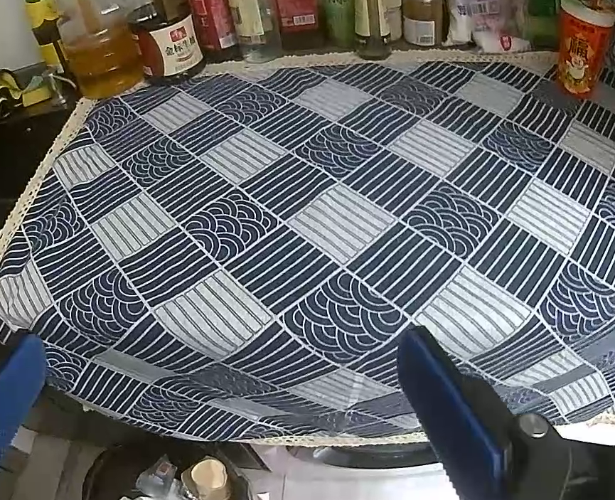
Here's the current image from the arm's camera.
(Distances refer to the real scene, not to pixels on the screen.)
d(the spot at column 146, row 18, the spot at column 370, row 270): 47.4 cm.
measured distance the spot at column 210, row 352 to the spot at column 45, row 179: 33.4 cm.
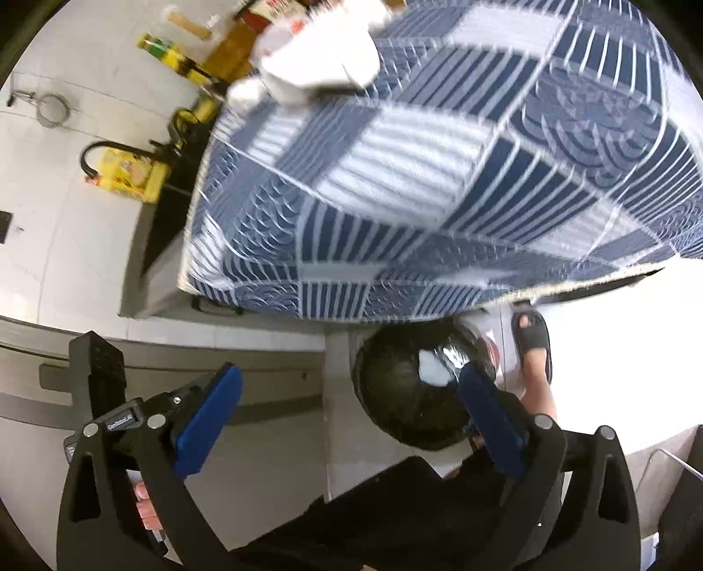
d(the spot at column 136, row 302, the spot at column 549, row 304): 98.3 cm.
measured distance the spot at column 341, row 164 to the spot at column 154, row 218: 70.7 cm.
